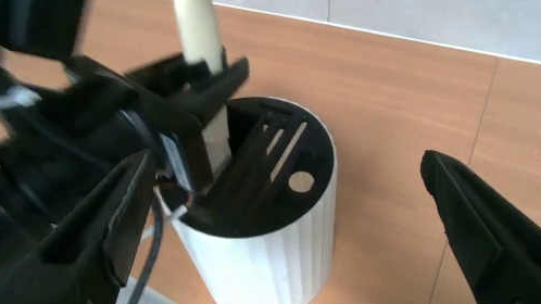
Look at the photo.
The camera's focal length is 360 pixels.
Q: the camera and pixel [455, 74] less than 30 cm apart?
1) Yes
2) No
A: 2) No
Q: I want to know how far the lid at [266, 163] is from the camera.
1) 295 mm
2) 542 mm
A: 1) 295 mm
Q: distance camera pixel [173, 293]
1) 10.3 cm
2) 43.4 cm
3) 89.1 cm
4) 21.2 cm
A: 2) 43.4 cm
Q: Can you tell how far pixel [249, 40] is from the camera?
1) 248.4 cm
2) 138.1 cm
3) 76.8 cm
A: 3) 76.8 cm
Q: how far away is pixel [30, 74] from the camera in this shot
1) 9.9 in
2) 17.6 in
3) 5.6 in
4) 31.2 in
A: 4) 31.2 in
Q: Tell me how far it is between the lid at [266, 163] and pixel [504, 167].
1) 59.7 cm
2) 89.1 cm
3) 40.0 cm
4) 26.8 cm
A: 3) 40.0 cm
